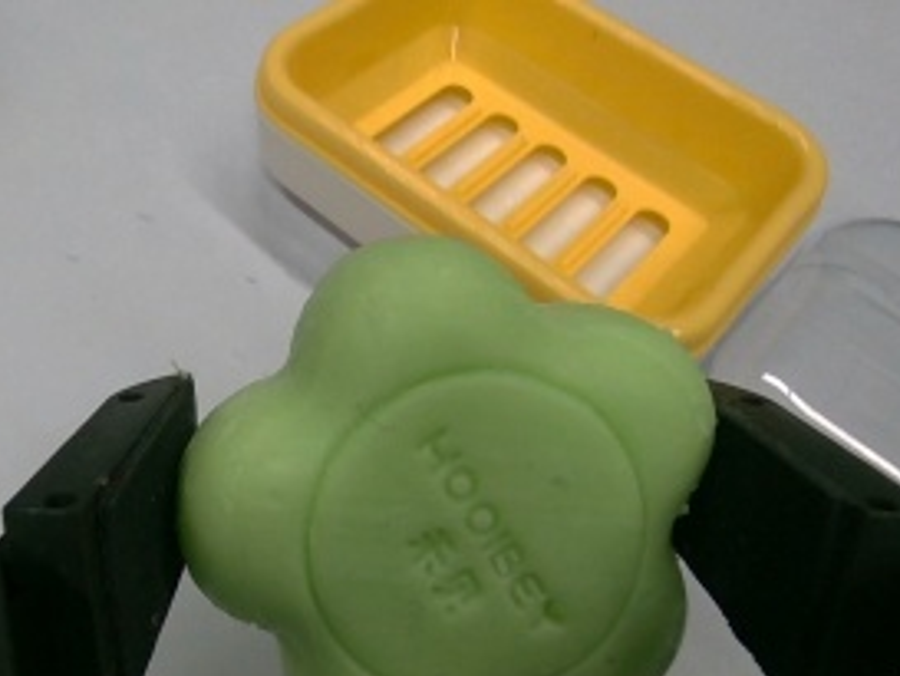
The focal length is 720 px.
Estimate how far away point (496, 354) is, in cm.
7.2
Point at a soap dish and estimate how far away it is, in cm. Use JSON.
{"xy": [489, 123], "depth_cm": 21.2}
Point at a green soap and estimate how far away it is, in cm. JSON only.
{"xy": [440, 483], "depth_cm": 7.3}
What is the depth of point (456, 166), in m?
0.20
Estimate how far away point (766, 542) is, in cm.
7.7
